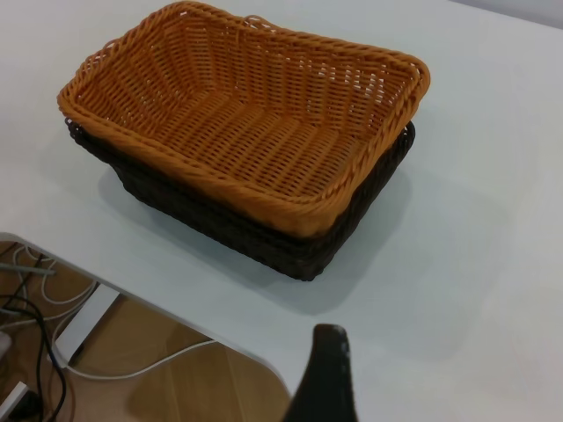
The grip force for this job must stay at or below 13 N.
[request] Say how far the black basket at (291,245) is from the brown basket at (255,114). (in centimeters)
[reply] 20.9 cm
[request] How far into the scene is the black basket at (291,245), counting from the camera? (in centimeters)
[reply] 42.4 cm
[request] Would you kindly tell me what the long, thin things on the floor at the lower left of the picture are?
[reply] Cables
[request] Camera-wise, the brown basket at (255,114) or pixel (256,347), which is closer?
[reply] Pixel (256,347)
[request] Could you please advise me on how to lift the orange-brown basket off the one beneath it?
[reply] Grip it gently by the rim and lift it straight up, so the lower basket stays in place.
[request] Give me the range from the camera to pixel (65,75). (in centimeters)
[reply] 68.9 cm
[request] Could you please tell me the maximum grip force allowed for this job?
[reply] The maximum grip force allowed is 13 N.
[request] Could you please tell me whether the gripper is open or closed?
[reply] Can't tell from this view
